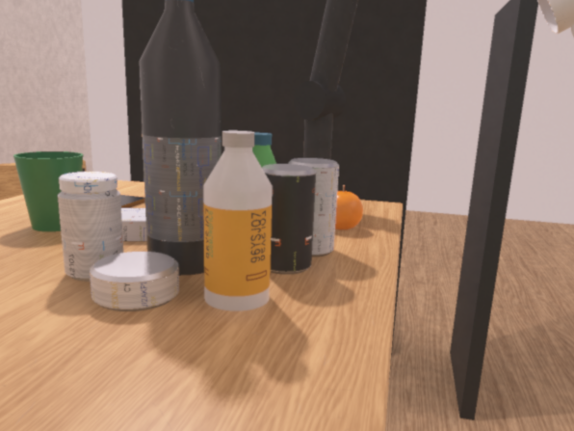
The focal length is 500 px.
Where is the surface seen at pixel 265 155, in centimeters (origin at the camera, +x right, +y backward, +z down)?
(-2.7, -62.2, -7.4)

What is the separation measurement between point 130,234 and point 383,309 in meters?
0.37

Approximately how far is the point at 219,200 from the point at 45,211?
37.7 cm

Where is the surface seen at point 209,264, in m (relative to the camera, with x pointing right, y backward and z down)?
(-0.075, -0.481, 0.048)

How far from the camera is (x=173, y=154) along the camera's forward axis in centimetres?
53.6

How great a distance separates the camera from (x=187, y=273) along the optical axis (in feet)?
1.87

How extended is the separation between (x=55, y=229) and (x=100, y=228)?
0.784 ft

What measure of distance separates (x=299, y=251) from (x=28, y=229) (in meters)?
0.42

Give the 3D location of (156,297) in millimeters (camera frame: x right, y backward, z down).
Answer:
(-125, -475, 78)

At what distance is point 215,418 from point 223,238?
0.18 metres

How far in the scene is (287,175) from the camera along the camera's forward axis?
0.55 metres

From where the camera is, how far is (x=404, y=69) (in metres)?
1.13

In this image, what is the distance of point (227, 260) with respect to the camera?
468 millimetres

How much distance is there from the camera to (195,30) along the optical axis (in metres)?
0.53

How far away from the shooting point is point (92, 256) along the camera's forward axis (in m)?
0.53

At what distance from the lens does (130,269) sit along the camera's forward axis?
482 mm

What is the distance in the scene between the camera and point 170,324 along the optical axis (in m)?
0.45

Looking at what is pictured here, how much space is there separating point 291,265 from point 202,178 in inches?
5.56
